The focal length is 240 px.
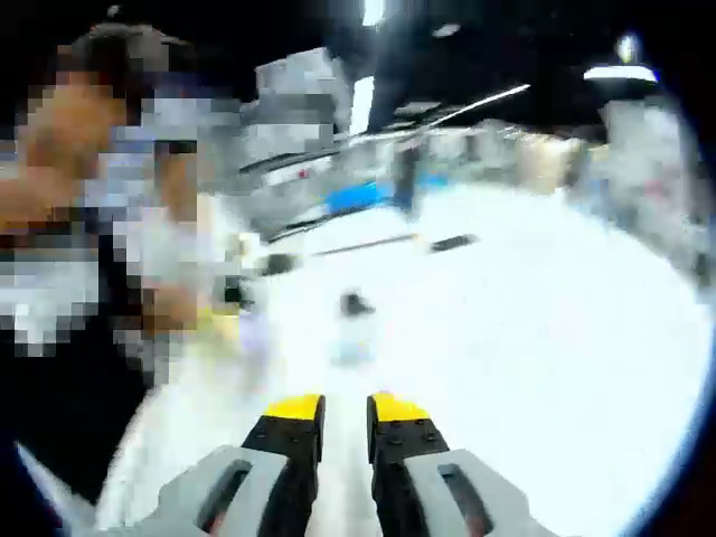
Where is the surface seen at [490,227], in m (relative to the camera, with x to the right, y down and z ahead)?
(0.366, -0.144, 0.521)

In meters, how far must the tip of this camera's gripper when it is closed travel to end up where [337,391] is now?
0.10

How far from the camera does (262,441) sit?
6.0 centimetres

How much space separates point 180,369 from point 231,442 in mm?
155

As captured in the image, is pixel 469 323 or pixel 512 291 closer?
pixel 469 323

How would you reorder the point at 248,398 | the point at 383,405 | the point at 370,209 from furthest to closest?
the point at 370,209, the point at 248,398, the point at 383,405

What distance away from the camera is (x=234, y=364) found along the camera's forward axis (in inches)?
9.99

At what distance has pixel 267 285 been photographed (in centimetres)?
43.0

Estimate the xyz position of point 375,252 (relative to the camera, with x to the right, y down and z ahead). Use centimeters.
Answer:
(5.4, -6.3, 48.1)

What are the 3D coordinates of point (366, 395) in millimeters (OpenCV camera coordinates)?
(16, 103, 199)

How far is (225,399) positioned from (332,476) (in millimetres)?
141

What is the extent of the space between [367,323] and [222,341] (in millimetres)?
207

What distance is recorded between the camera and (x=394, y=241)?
0.52 metres

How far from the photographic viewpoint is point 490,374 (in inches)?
7.36

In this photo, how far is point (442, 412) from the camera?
168 millimetres

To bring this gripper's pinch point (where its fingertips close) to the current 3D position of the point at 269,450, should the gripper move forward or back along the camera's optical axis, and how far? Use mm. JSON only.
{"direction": "back", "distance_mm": 72}

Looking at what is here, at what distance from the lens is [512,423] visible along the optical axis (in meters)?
0.14

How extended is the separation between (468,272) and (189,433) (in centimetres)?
44.2

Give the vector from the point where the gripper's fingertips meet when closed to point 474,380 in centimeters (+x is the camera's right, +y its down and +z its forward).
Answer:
(10.7, 3.7, 5.9)

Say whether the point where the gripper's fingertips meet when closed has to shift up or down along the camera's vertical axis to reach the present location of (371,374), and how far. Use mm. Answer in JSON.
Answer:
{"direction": "down", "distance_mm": 35}

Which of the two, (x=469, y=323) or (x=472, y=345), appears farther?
(x=469, y=323)

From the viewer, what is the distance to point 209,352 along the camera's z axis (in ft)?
0.91

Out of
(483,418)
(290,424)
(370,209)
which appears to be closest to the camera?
(290,424)

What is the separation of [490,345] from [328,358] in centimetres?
18.0

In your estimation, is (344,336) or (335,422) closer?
(335,422)

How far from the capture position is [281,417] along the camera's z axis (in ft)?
0.25

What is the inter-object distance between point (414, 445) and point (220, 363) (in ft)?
0.89
